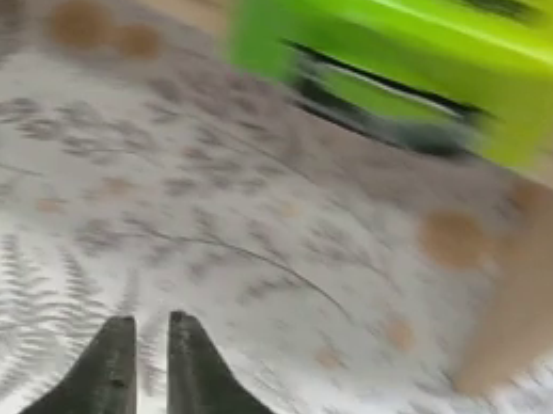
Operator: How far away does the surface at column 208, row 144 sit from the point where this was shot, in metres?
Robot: I'd say 0.499 metres.
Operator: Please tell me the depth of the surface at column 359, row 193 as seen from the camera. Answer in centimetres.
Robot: 49.9 centimetres, roughly.
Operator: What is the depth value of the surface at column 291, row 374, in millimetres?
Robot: Around 447 millimetres.
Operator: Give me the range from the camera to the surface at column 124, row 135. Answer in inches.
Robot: Maybe 19.4 inches.
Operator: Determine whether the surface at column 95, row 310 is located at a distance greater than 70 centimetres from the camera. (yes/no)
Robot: No
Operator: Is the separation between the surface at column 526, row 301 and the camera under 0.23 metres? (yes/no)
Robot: No
